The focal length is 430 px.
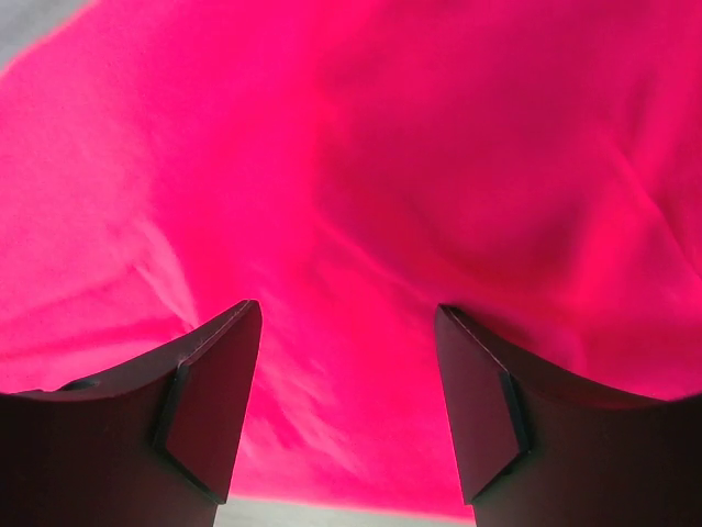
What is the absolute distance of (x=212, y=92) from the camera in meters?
0.16

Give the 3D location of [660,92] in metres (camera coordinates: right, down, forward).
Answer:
(0.076, -0.042, 0.104)

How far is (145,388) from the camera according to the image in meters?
0.07

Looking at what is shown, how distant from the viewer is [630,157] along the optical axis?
0.11 meters

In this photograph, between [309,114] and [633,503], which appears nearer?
[633,503]

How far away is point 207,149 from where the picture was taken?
169 mm

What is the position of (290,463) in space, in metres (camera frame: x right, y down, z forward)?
(-0.031, 0.102, 0.219)

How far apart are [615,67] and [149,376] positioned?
0.13 m

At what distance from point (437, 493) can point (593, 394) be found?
0.446 feet

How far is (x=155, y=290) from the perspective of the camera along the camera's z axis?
8.37 inches

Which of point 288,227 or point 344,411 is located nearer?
point 288,227

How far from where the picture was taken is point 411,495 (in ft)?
0.63

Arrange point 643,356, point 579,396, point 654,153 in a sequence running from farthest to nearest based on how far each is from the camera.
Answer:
1. point 643,356
2. point 654,153
3. point 579,396

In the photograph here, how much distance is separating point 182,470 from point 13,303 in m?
0.26

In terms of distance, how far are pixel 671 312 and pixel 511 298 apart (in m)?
0.04

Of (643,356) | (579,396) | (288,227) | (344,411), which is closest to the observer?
(579,396)

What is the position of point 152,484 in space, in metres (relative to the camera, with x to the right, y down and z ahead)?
(-0.035, 0.038, 0.074)

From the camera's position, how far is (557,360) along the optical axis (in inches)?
5.64

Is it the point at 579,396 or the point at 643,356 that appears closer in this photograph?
the point at 579,396

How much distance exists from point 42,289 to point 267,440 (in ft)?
0.53

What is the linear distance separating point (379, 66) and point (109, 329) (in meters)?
0.21

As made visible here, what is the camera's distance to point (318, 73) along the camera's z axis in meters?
0.14

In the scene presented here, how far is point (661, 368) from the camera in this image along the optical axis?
0.429ft
